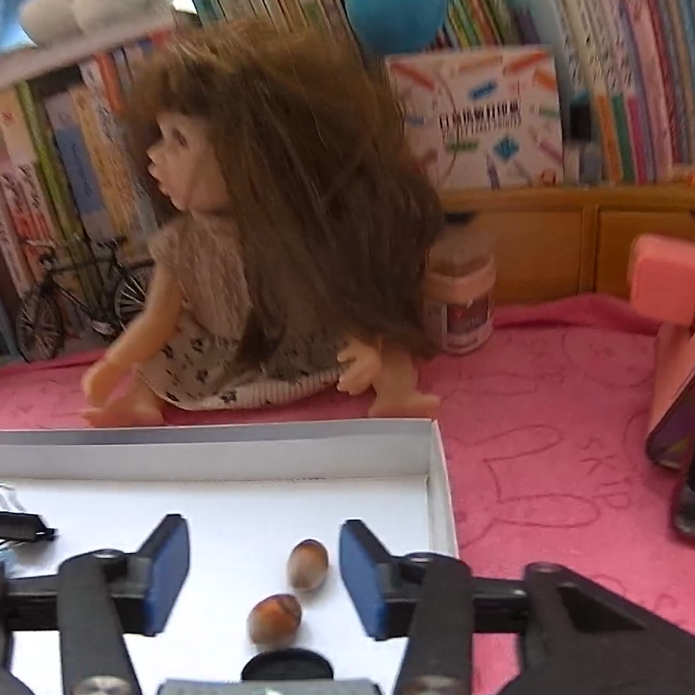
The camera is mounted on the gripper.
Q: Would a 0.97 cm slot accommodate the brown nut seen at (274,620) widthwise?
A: no
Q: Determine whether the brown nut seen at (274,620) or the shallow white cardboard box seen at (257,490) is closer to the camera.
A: The brown nut sits closer.
